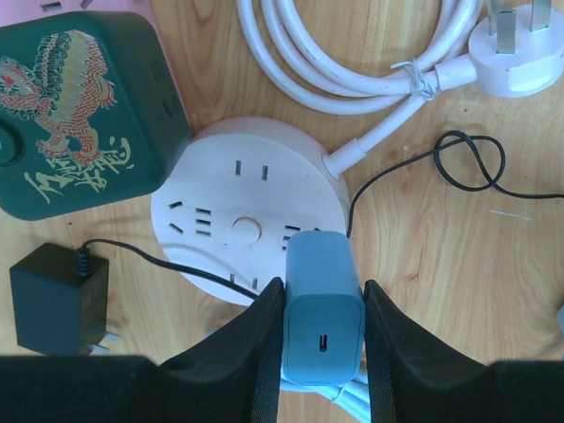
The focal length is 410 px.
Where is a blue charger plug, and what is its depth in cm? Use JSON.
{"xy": [323, 315], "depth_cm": 12.7}
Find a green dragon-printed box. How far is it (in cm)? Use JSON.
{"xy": [49, 90], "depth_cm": 11.8}
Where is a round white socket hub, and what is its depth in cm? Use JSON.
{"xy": [250, 192], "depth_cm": 19.6}
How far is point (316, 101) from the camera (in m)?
0.193
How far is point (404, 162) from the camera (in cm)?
20.5
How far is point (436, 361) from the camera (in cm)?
7.4
